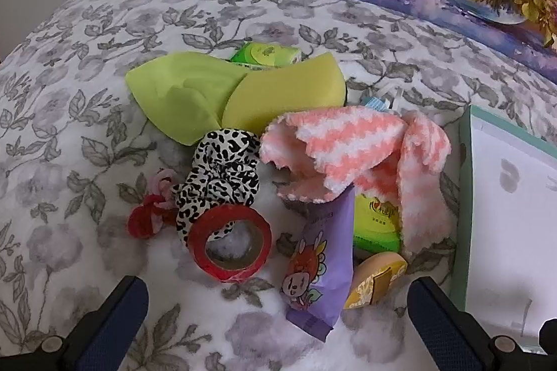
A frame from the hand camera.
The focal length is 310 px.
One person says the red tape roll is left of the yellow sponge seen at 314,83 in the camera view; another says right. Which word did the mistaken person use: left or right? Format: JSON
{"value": "right"}
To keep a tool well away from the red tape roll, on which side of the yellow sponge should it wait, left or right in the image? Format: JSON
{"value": "right"}
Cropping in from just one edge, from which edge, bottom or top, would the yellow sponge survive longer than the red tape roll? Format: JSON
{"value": "bottom"}
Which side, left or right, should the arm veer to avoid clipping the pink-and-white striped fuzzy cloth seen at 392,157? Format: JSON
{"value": "left"}
